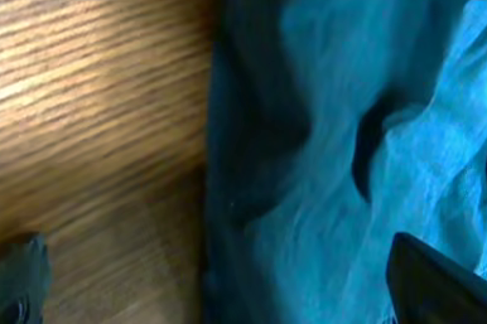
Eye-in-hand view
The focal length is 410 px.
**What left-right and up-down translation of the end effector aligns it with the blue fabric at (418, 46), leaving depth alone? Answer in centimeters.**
Right 6.8 cm and up 3.0 cm.

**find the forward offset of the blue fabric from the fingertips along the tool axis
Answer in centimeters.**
6.5 cm.

